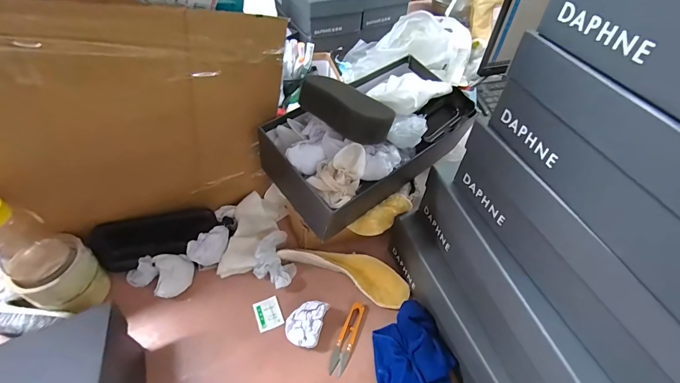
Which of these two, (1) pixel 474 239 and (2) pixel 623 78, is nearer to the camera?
(2) pixel 623 78

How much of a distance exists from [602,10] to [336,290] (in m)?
0.440

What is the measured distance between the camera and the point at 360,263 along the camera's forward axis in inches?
20.66

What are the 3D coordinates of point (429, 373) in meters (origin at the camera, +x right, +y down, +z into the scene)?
(0.112, 0.227, 0.408)

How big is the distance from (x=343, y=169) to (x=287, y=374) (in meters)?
0.280

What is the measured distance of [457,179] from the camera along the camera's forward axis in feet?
1.332

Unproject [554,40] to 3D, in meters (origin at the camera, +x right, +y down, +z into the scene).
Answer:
(0.165, -0.116, 0.250)

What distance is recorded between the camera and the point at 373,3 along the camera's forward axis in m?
0.889

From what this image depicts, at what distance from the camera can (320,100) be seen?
38.9 centimetres

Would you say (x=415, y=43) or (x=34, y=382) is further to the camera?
(x=415, y=43)

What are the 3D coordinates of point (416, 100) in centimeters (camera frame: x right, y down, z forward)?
(9.9, -11.6, 41.9)

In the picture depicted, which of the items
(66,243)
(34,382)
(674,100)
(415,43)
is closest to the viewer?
(674,100)

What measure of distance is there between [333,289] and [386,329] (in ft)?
0.323

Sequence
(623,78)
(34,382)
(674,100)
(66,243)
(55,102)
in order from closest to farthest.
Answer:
(674,100)
(623,78)
(34,382)
(55,102)
(66,243)

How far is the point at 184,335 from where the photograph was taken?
1.498 ft

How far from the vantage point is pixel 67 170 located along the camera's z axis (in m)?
0.409

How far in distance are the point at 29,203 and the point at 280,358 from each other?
1.225 ft

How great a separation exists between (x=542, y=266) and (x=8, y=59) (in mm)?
534

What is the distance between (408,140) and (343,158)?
93 mm

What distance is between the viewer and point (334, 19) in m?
0.864

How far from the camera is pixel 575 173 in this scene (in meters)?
0.261

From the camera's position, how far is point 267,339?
0.459 meters

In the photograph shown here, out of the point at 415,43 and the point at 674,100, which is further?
the point at 415,43
